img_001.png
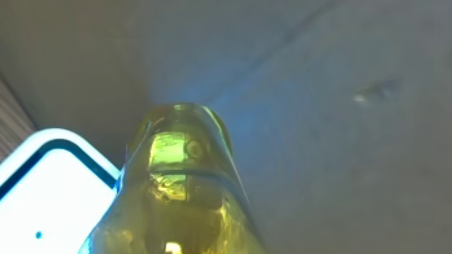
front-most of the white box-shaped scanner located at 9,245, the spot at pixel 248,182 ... the white box-shaped scanner located at 9,245
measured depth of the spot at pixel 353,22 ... 0.20 m
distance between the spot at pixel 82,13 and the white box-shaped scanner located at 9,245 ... 0.16 m
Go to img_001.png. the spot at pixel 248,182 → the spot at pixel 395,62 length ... 0.11 m
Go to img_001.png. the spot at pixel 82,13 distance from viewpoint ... 0.28 m
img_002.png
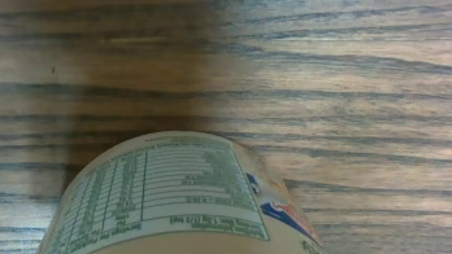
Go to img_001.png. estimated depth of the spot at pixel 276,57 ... 0.23 m
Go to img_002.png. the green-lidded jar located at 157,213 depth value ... 0.07 m
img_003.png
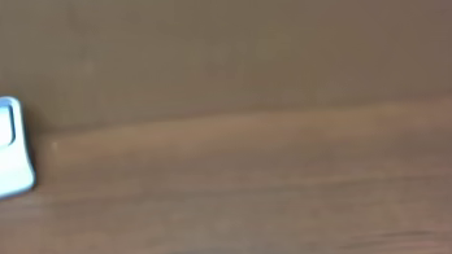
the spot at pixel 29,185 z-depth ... 0.55 m
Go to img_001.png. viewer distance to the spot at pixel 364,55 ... 0.21 m
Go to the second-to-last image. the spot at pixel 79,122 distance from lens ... 0.10 m
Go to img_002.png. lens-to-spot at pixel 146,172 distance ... 0.08 m
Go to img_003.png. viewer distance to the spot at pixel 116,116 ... 0.66 m
